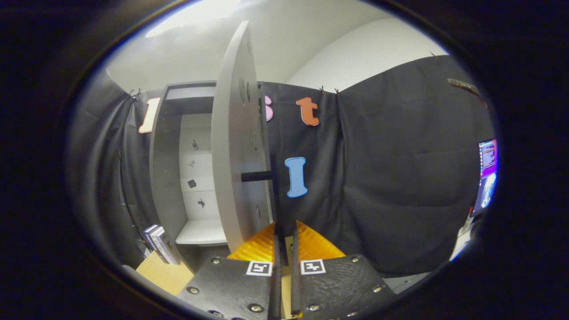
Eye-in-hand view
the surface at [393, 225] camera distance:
69.7 cm
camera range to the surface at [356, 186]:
103.0 cm
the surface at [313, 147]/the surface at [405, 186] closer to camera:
the surface at [405, 186]
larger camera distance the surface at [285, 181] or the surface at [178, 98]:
the surface at [285, 181]
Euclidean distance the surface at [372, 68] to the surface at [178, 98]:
138.2 cm
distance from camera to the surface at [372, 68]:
80.3 cm
